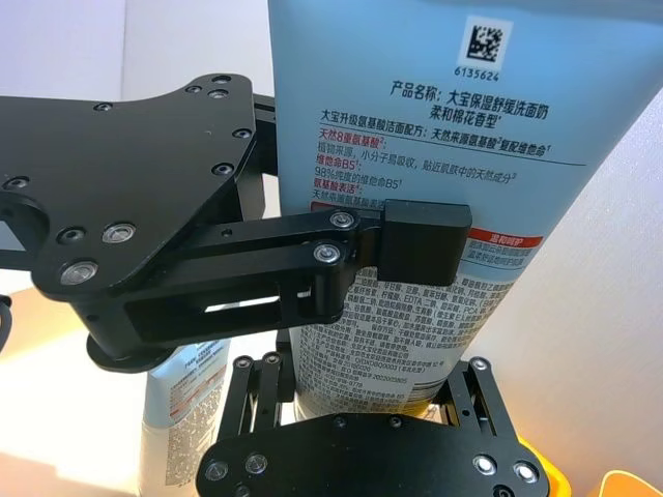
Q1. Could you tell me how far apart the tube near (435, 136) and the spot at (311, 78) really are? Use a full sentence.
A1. The 3D distance between the tube near (435, 136) and the spot at (311, 78) comes to 0.9 inches.

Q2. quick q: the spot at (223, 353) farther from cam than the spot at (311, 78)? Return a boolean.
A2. true

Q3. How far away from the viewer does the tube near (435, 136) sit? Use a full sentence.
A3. The camera is separated from the tube near (435, 136) by 2.8 inches.

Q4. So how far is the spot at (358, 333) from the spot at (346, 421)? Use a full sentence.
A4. The Euclidean distance from the spot at (358, 333) to the spot at (346, 421) measures 1.2 inches.

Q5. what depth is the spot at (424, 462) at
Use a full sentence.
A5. As far as I can tell, the spot at (424, 462) is 4.3 inches from the camera.

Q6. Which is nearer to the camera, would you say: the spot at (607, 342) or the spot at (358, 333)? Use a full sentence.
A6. Looking at the spot at (607, 342) and the spot at (358, 333), the camera sits closer to the spot at (358, 333).

